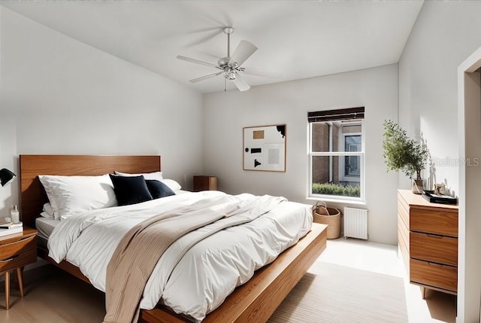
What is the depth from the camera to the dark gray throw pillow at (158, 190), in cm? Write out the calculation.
Opposite edges: (145, 179), (175, 194)
Real size across the line of sight ~ 43.7 cm
Size in pixels = sqrt((175 - 145)**2 + (194 - 179)**2) = 34 px
Focal length ~ 260 px
Distance from the camera = focal length * real size / size in pixels = 260 * 43.7 / 34 = 334.2 cm
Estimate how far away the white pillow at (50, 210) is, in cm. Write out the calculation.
Opposite edges: (40, 214), (58, 214)
Real size across the line of sight ~ 19.8 cm
Size in pixels = 58 - 40 = 18 px
Distance from the camera = focal length * real size / size in pixels = 260 * 19.8 / 18 = 286.0 cm
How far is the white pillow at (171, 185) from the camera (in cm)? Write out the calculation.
Opposite edges: (165, 178), (179, 190)
Real size across the line of sight ~ 28.1 cm
Size in pixels = sqrt((179 - 165)**2 + (190 - 178)**2) = 18 px
Distance from the camera = focal length * real size / size in pixels = 260 * 28.1 / 18 = 405.9 cm
